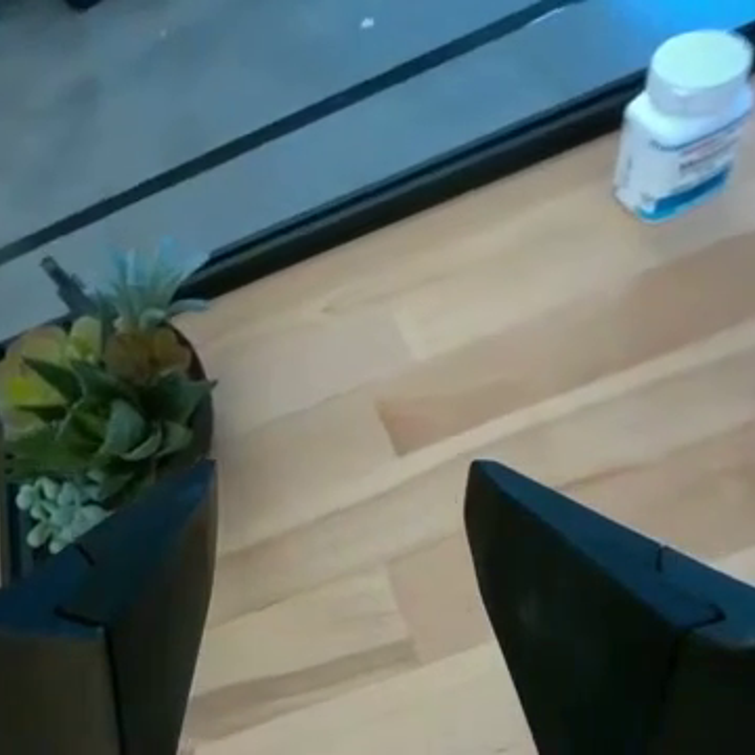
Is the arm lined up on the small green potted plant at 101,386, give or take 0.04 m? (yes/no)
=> no
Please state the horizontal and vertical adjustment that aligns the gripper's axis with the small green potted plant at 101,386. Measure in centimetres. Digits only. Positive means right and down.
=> [-8.6, 4.5]
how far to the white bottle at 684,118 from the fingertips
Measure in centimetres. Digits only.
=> 30.7
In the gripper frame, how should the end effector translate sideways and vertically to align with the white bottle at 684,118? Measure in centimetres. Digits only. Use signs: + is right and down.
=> [17.8, -6.5]
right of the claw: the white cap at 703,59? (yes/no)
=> yes
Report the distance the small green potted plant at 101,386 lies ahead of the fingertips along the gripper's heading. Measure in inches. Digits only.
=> 6.9
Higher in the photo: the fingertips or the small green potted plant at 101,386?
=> the small green potted plant at 101,386
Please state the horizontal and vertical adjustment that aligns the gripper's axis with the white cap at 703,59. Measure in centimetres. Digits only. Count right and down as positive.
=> [18.3, -9.0]
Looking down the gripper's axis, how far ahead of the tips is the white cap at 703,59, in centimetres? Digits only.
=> 24.2
